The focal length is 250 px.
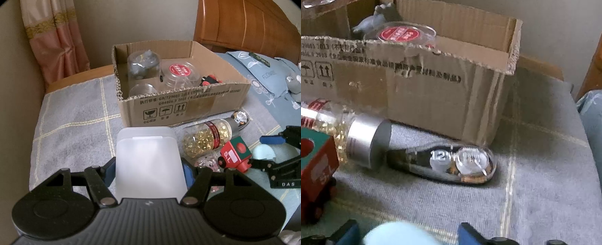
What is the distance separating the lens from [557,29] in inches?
32.75

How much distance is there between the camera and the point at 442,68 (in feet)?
0.621

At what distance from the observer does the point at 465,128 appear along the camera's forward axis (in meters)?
0.215

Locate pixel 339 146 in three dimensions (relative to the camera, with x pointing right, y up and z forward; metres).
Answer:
(-0.081, -0.016, 0.173)

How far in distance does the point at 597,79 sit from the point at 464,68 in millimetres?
683

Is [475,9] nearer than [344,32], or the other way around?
[344,32]

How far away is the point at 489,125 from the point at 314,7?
20.7cm

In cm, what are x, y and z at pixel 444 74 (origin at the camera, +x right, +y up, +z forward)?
(-0.5, 3.6, 19.2)

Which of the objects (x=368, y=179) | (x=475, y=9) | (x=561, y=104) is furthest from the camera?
(x=475, y=9)

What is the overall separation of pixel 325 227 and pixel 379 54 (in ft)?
0.451

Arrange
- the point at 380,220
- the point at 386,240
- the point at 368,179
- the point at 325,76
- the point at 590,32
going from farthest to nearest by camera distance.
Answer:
1. the point at 590,32
2. the point at 325,76
3. the point at 368,179
4. the point at 380,220
5. the point at 386,240

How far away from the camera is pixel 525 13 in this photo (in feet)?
2.757

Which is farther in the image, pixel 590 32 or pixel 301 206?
pixel 590 32

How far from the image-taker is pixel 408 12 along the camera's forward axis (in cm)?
41.2

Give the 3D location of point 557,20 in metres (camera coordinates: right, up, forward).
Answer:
(0.388, 0.375, 0.814)

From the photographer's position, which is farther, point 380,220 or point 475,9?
point 475,9

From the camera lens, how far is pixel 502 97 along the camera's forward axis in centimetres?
19.7

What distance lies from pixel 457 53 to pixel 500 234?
277 mm

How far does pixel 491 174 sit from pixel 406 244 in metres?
0.100

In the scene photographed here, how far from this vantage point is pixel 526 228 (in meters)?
0.172

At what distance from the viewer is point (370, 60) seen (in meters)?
0.201

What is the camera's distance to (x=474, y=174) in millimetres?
194

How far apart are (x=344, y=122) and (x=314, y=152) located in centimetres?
4.1
